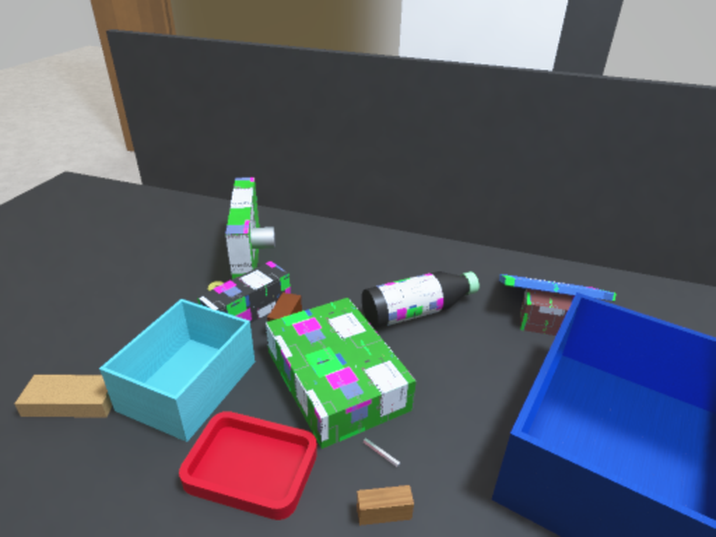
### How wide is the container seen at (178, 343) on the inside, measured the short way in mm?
90 millimeters

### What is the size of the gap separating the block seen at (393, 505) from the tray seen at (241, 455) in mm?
53 millimeters

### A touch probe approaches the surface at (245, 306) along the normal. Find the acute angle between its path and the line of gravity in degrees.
90°

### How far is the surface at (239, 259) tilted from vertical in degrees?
0°

